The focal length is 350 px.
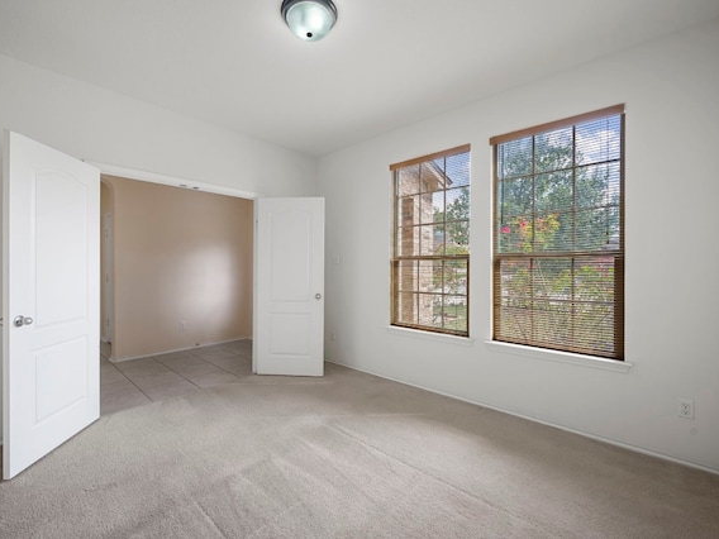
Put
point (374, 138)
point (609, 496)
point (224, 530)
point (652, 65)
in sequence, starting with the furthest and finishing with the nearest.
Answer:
point (374, 138)
point (652, 65)
point (609, 496)
point (224, 530)

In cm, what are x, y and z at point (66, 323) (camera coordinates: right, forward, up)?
(-210, 239, -38)

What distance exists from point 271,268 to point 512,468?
2.91m

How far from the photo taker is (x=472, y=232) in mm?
3187

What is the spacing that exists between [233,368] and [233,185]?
2179mm

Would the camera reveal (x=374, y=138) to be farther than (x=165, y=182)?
Yes

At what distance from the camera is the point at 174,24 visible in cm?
210

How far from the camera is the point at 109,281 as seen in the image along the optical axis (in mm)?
4647

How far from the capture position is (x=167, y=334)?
4.88 m

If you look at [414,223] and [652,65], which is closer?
[652,65]

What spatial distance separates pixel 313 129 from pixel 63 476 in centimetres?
351

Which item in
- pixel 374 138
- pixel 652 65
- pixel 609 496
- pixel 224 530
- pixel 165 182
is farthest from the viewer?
pixel 374 138

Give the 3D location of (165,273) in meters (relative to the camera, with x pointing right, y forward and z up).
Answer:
(-2.81, 4.87, -0.06)

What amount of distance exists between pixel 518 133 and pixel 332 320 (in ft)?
9.55

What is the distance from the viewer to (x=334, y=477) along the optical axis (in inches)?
80.2

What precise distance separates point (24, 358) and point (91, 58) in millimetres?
2108

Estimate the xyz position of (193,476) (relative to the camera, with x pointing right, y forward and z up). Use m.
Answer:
(-0.99, 2.00, -1.22)

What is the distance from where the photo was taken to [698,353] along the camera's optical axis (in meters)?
2.24

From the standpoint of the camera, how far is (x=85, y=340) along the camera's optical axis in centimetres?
259

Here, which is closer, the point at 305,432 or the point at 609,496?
the point at 609,496

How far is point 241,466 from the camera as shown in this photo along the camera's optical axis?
2.12 m

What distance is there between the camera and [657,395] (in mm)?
2356

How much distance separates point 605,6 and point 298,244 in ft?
10.1
